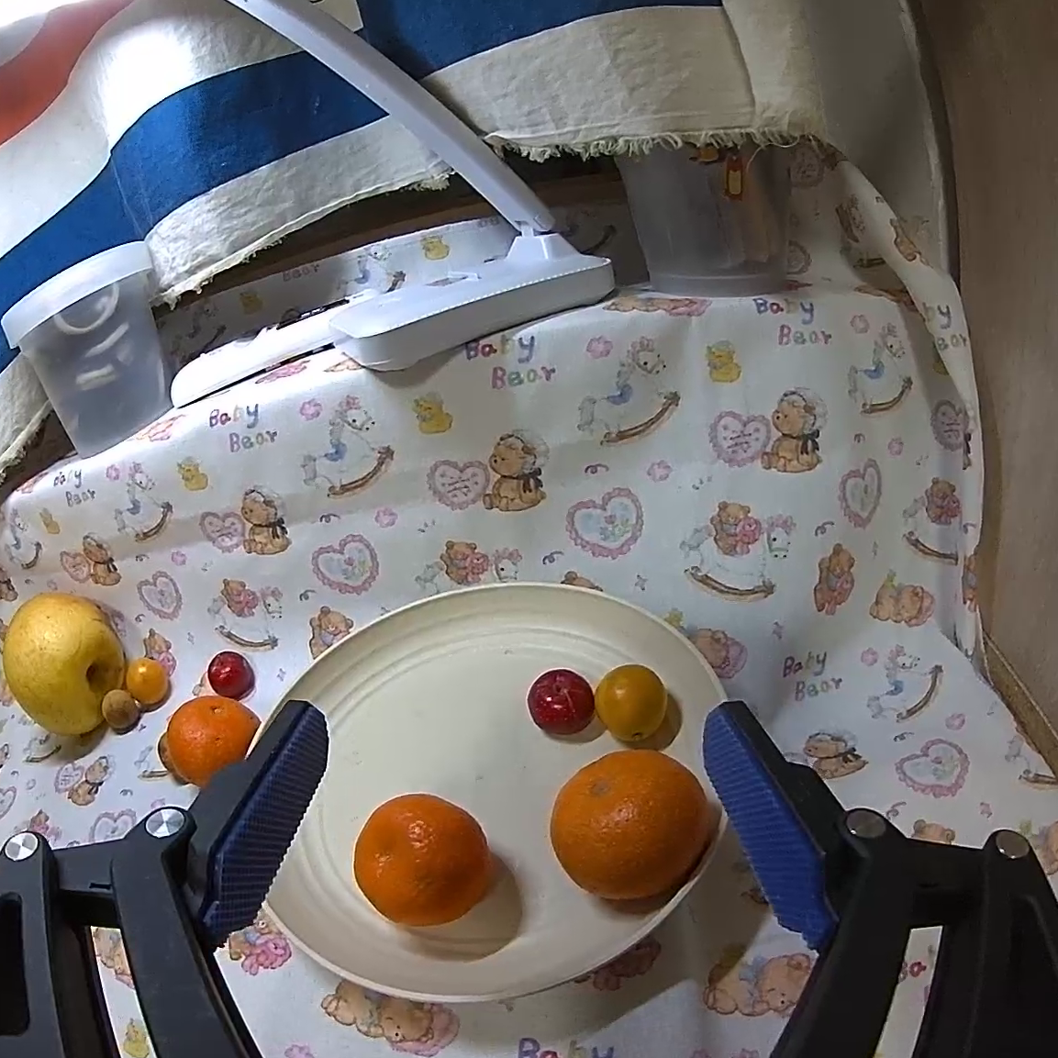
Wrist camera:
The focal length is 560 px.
Q: Scanning the image from left to right, is the big yellow fruit at [59, 662] passed before the small red fruit at [561, 700]?
A: yes
Q: From the camera's view, which way should the big yellow fruit at [59, 662] not be slid if it is meant to get closer to the white desk lamp sideways: left or right?
A: left
Q: If the image were rotated 180 degrees, which side would the grey cup be on, left or right?
A: left
Q: To tow the white desk lamp over to the grey cup, which way should the robot drag it, right or left?
A: right
